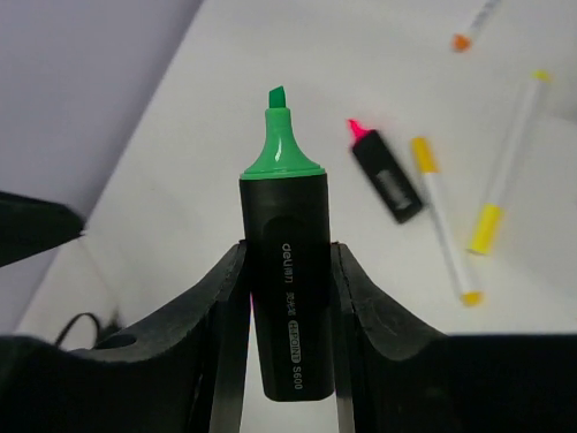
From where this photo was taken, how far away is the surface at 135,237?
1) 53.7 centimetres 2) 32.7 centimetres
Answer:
1
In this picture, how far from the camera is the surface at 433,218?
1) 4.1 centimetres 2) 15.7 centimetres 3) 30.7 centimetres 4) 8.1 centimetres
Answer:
3
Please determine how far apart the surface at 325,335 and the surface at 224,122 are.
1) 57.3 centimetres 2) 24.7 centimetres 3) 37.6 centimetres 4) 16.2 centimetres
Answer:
3
